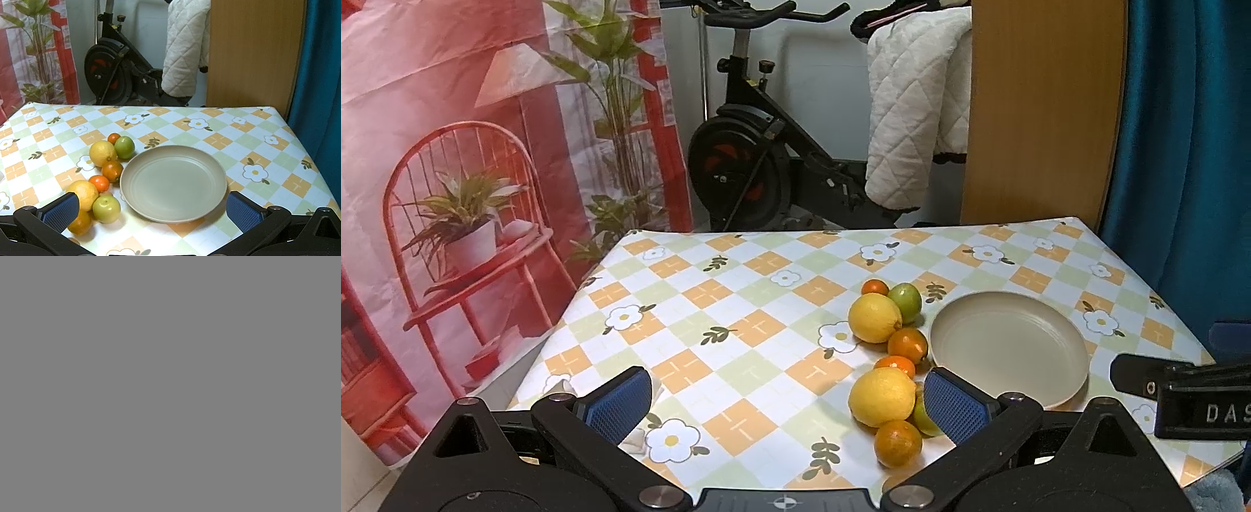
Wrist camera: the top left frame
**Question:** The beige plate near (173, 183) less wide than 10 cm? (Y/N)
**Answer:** N.

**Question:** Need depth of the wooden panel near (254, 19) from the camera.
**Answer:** 57.5 cm.

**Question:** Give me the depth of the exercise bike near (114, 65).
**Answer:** 138.3 cm.

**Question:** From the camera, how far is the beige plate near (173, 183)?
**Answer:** 42.8 cm.

